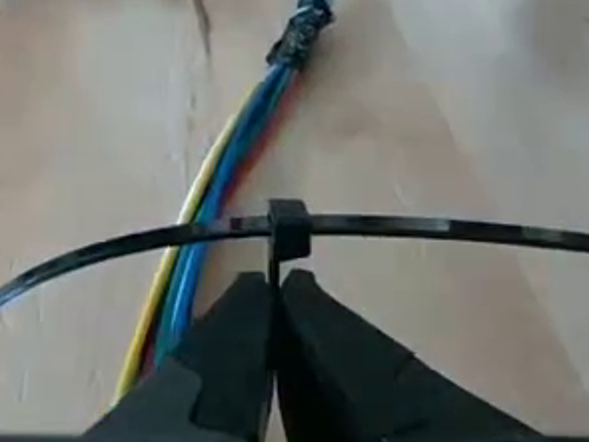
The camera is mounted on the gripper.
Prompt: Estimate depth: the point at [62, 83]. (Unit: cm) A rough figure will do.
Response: Around 24 centimetres.

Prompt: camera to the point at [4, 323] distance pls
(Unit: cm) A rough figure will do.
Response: The depth is 16 centimetres.

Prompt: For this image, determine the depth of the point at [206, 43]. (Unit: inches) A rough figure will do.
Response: The point at [206, 43] sits about 10 inches away.

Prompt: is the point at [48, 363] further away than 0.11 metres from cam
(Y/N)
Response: Y.

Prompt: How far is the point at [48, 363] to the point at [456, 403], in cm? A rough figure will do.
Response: 12 centimetres or so.

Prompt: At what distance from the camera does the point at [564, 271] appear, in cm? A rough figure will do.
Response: 18 centimetres or so.

